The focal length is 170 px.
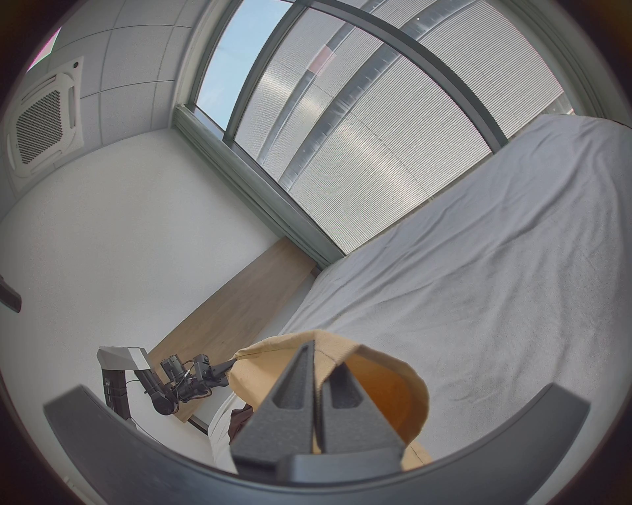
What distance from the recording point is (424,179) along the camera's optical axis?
3.031 feet

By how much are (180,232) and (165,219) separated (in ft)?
0.565

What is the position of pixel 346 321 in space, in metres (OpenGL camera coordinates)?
(0.115, -0.254, -0.599)

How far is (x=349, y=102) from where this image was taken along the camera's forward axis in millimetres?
878

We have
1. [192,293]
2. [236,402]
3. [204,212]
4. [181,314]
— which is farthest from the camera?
[204,212]

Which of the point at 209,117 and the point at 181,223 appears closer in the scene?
the point at 181,223

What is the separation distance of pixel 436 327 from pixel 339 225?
1154 mm

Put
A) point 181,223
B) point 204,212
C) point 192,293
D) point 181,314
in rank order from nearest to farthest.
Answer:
point 181,314 → point 192,293 → point 181,223 → point 204,212

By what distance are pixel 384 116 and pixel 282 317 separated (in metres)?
1.519

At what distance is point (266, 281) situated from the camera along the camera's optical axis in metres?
1.233

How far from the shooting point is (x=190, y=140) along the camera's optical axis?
1432mm

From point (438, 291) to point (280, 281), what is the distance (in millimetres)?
1094

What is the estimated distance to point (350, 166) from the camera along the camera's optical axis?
111.1 cm

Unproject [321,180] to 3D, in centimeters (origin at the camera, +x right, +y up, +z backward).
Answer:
(5.0, 55.9, -126.4)

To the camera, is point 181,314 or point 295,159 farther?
point 295,159

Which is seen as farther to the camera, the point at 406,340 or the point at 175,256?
the point at 175,256

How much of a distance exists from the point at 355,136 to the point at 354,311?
106.6 centimetres

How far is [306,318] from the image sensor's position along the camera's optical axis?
90.9cm

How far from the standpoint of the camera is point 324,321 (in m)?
0.727

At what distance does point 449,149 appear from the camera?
76.0 centimetres

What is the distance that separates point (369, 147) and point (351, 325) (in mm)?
1063

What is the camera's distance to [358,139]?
98.9 cm

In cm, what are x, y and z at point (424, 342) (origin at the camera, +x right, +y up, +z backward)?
(22.8, -18.8, -29.5)
